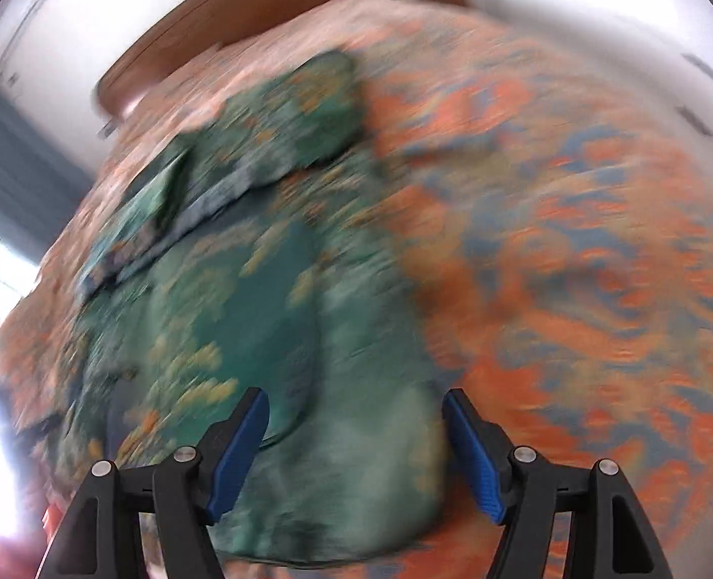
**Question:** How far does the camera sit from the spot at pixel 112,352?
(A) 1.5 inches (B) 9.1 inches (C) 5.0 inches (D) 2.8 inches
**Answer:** (B) 9.1 inches

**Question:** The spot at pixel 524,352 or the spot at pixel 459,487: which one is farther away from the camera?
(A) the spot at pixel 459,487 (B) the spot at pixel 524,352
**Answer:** (B) the spot at pixel 524,352

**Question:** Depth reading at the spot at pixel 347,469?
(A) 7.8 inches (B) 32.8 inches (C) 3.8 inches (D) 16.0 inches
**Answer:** (C) 3.8 inches

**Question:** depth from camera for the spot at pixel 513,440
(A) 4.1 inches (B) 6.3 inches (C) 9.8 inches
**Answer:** (A) 4.1 inches

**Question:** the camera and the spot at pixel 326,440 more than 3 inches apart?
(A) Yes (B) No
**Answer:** (A) Yes

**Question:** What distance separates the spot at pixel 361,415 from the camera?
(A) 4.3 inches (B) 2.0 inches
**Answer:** (A) 4.3 inches

